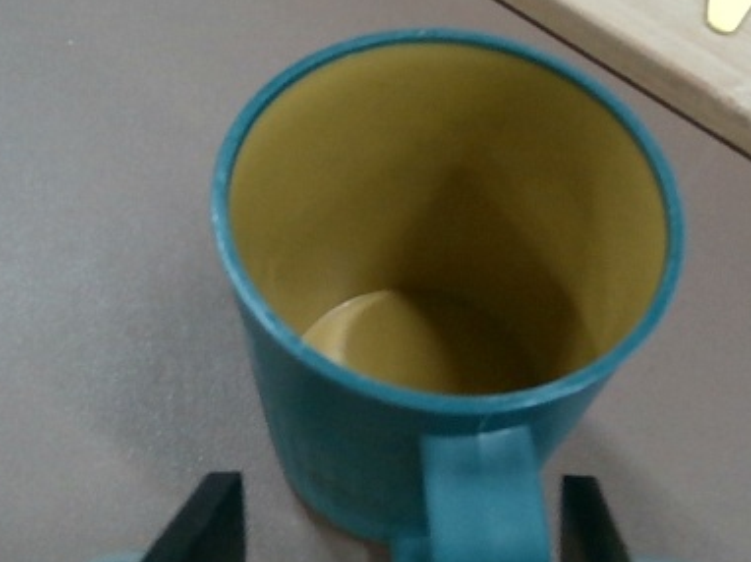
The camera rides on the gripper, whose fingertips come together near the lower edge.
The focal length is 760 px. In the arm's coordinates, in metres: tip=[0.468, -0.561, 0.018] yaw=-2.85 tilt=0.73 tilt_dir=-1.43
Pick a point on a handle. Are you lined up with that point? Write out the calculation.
Handle: at (474, 549)
Going straight down, the gripper lands at: (400, 536)
Gap right in the picture ≈ 0.007 m
Gap up in the picture ≈ -0.017 m
Picture right, in the arm's axes = (cos(yaw), sin(yaw)) = (cos(-2.85), sin(-2.85)) = (-0.958, -0.287)
Picture up, in the arm's axes = (-sin(yaw), cos(yaw)) = (0.287, -0.958)
Move = gap right · picture right + gap up · picture up = 0.007 · (-0.958, -0.287) + (-0.017) · (0.287, -0.958) = (-0.012, 0.014) m
New position = tip + move = (0.468, -0.561) + (-0.012, 0.014) = (0.456, -0.547) m
Length of the move = √((-0.012)² + 0.014²) = 0.018 m
Lined up (within 0.02 m)? 0.018 < 0.02, so yes
